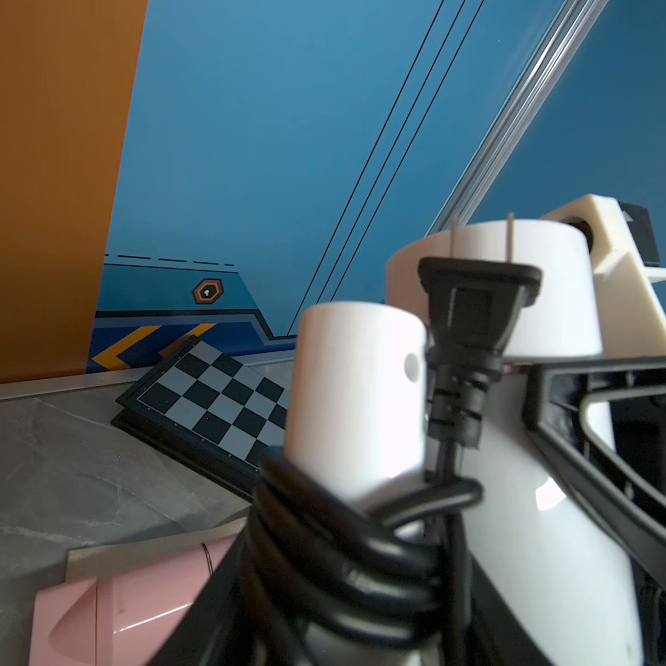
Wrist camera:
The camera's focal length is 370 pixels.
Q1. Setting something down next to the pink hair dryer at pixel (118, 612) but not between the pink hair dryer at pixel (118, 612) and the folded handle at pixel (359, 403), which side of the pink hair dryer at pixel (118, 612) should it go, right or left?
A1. left

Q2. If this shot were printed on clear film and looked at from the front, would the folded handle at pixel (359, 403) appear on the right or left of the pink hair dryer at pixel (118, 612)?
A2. right

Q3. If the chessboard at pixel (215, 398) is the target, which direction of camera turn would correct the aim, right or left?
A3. left

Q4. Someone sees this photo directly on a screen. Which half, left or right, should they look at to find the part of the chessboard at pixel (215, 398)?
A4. left

